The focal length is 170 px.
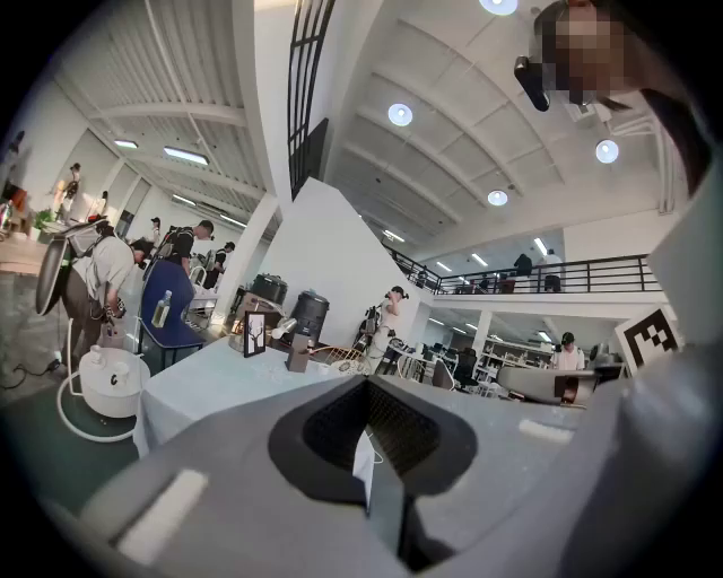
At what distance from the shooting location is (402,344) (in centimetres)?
225.4

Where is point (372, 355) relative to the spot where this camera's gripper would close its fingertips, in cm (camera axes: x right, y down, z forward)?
(11.8, 77.3, 201.0)

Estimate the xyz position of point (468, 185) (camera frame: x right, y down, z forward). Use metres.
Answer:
(3.057, -3.055, 4.026)

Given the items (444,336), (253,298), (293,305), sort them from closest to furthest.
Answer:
1. (253,298)
2. (293,305)
3. (444,336)

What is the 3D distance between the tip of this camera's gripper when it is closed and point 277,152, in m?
2.772

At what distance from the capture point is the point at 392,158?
424.0cm

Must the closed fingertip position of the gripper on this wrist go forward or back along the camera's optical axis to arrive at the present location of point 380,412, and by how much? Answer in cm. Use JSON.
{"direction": "back", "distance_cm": 2.4}

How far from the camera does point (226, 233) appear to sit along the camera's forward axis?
419.0 cm

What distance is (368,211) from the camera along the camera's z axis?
6.407 meters

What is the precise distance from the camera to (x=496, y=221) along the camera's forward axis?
4.062m

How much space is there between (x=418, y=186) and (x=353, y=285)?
12.651 feet

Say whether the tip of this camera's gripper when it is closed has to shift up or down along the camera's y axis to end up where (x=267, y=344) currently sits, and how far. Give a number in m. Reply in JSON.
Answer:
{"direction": "down", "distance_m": 0.726}

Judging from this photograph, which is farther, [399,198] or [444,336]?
[444,336]

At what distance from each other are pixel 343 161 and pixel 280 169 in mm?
3459

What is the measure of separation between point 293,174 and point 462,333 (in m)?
7.018

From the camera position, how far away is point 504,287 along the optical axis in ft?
13.288

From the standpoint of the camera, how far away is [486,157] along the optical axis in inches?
123.58

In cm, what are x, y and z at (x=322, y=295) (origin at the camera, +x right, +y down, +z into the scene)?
(-82.1, 8.7, 346.3)

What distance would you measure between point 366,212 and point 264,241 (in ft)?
13.010

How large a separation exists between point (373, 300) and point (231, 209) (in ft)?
15.466

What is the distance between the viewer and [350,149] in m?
4.146

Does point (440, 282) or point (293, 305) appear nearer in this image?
point (293, 305)

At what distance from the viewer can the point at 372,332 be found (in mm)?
2231

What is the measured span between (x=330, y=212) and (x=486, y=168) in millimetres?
4361

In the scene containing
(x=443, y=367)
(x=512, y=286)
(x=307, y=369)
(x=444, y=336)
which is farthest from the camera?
(x=444, y=336)

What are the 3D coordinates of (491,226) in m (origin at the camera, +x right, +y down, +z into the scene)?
(3.815, -1.912, 4.164)

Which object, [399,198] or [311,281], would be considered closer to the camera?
[311,281]
